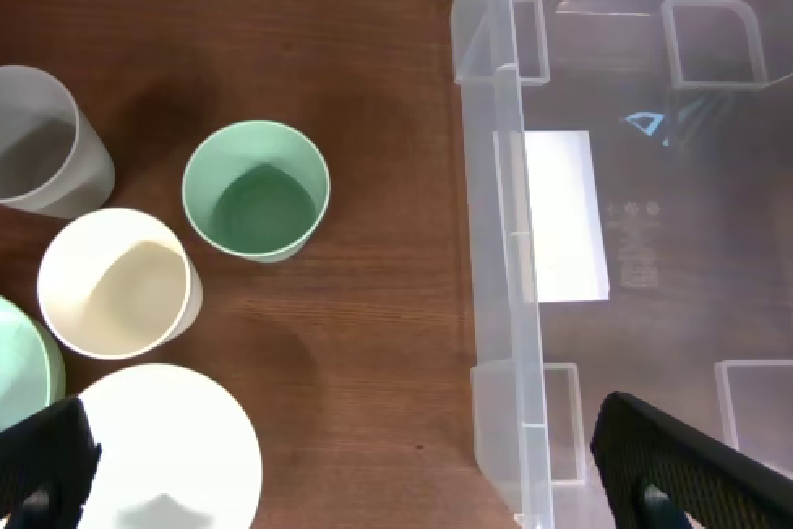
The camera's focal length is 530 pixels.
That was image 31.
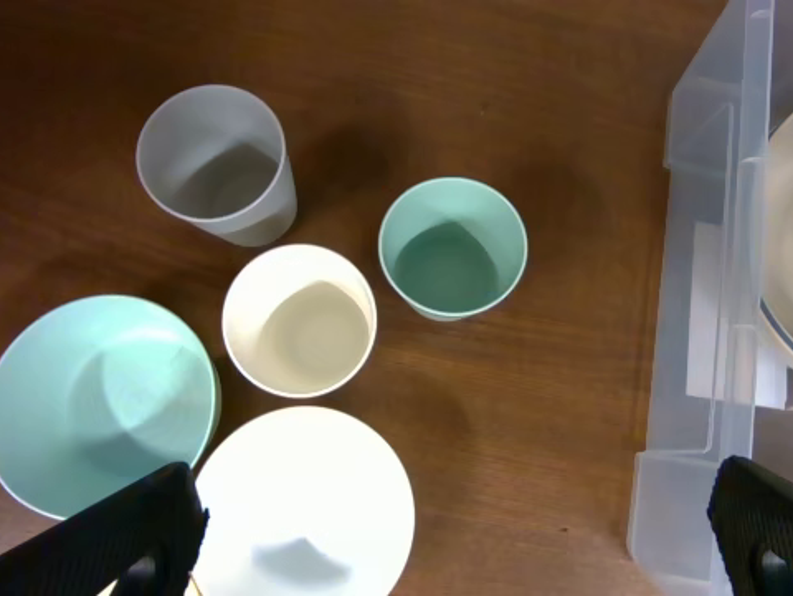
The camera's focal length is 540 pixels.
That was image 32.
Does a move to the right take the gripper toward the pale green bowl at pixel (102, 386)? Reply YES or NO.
NO
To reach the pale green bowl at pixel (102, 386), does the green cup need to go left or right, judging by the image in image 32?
left
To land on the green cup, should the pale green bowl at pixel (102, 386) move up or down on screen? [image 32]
up
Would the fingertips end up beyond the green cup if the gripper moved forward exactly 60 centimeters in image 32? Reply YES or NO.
YES
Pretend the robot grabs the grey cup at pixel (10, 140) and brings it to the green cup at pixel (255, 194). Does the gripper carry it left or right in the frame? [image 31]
right
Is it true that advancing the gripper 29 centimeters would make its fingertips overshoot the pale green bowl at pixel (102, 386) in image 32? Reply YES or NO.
YES
